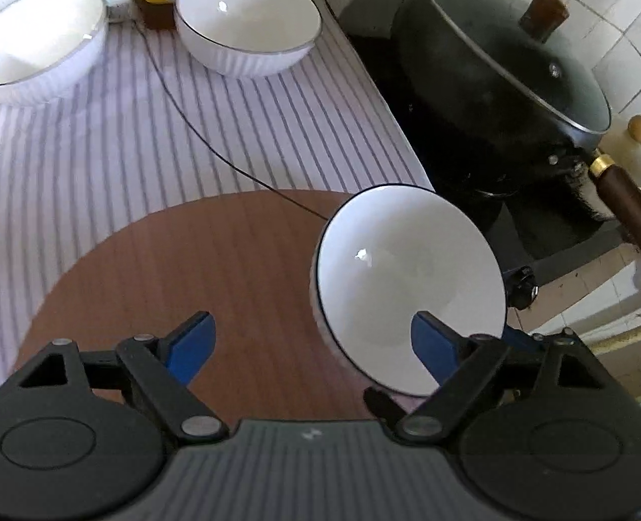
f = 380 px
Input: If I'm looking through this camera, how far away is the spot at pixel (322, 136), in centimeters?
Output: 29.2 cm, roughly.
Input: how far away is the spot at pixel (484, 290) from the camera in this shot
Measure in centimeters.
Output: The depth is 21.3 cm.
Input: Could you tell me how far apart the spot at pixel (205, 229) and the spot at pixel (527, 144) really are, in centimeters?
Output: 26.6 cm or so.
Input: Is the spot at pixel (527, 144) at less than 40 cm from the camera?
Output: Yes.
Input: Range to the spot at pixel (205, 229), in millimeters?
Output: The depth is 235 mm.
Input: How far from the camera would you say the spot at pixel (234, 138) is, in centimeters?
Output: Its depth is about 26.7 cm.
